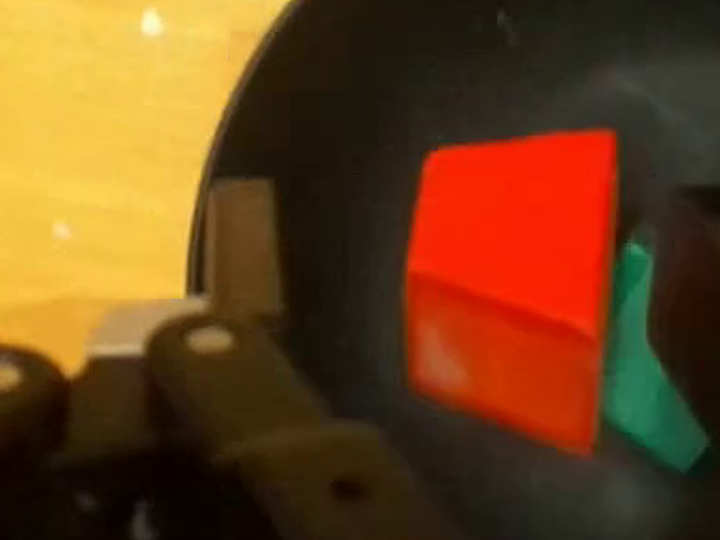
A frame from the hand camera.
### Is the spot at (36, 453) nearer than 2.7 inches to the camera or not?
No

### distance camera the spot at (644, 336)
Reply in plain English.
As far as I can tell, the spot at (644, 336) is 10.6 inches from the camera.

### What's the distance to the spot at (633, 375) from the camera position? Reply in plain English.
As far as I can tell, the spot at (633, 375) is 10.7 inches from the camera.

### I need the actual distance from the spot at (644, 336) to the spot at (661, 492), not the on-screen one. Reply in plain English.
The distance separating the spot at (644, 336) and the spot at (661, 492) is roughly 1.3 inches.

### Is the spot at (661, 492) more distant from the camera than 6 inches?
Yes

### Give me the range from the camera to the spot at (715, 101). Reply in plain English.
The photo places the spot at (715, 101) at a depth of 10.7 inches.

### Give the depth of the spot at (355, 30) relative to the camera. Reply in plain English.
The camera depth at the spot at (355, 30) is 9.6 inches.

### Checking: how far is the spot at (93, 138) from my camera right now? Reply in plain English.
The distance from the camera to the spot at (93, 138) comes out to 12.9 inches.

